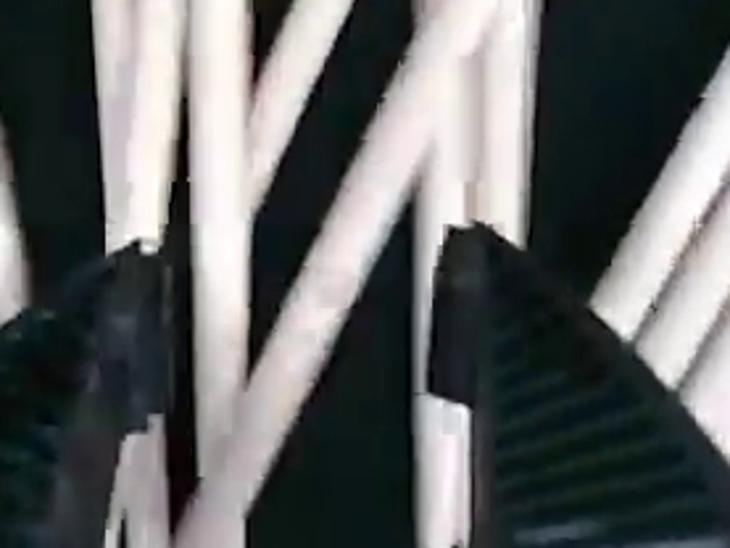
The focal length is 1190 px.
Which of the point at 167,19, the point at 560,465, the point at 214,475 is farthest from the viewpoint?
the point at 214,475

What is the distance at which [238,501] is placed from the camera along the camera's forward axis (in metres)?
0.156

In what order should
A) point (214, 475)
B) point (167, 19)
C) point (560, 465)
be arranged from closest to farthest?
1. point (560, 465)
2. point (167, 19)
3. point (214, 475)

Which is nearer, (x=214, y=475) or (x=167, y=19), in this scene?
(x=167, y=19)

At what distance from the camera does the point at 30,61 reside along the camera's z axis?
127 millimetres

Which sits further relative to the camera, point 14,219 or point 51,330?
point 14,219

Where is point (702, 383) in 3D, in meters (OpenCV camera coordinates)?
(0.042, 0.013, 0.158)

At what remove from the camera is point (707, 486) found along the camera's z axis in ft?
0.320

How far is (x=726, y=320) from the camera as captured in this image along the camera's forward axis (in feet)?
0.510

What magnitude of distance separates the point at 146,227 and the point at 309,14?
3.1cm

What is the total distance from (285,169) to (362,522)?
0.175 feet

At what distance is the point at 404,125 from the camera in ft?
0.441

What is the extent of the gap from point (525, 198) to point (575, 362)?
0.129 ft

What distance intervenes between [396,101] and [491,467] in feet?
0.162

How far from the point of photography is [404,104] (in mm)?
134

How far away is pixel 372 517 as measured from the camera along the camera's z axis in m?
0.166

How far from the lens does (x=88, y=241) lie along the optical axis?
139 millimetres

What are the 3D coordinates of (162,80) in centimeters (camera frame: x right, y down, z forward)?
(-2.2, -2.1, 12.8)

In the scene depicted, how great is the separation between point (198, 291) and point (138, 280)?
0.018 meters

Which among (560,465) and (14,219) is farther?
(14,219)

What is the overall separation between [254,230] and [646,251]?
0.154ft

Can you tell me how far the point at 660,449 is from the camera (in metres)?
0.101

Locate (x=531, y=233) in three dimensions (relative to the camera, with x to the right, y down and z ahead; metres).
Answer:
(0.020, -0.005, 0.149)
